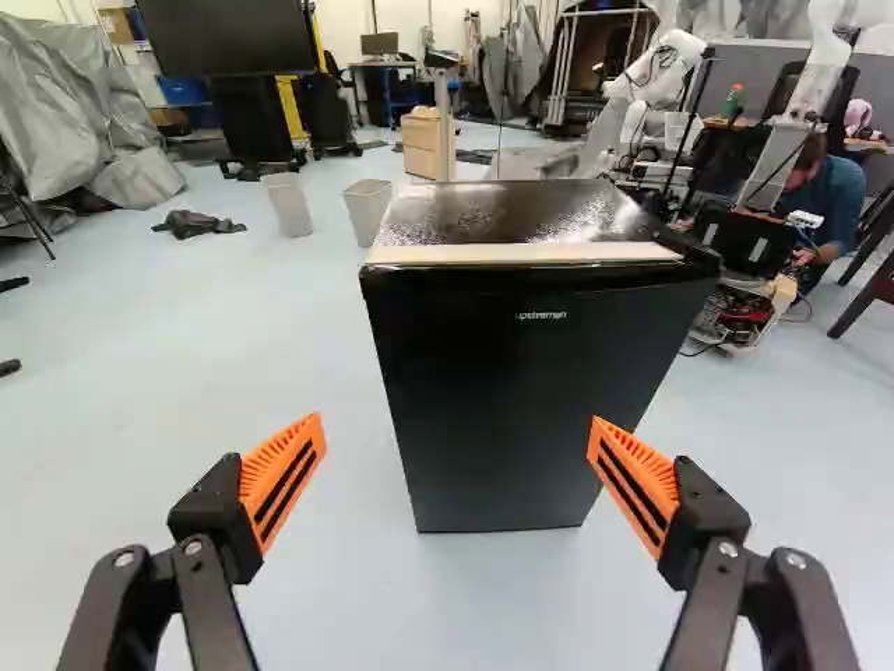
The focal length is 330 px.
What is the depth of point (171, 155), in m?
4.715
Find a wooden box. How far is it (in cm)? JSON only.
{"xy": [422, 147], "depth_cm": 344.6}
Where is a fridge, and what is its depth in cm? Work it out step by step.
Position in the image: (517, 337)
Edge pixels: (379, 360), (677, 350)
Apparent span = sqrt((677 - 379)**2 + (360 - 350)**2) = 298 px
Physical span ~ 45.8 cm
Depth = focal length * physical span / apparent span = 330 * 45.8 / 298 = 50.7 cm
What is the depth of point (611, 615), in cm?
80.0
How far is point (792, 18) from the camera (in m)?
2.504
